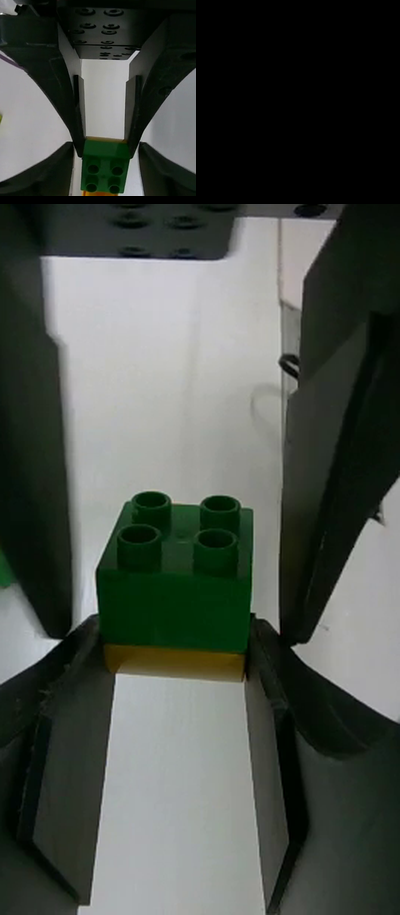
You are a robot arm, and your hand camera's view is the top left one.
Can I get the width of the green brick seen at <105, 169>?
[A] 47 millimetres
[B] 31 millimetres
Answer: B
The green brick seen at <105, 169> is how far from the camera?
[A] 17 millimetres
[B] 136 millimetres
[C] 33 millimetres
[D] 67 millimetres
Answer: B
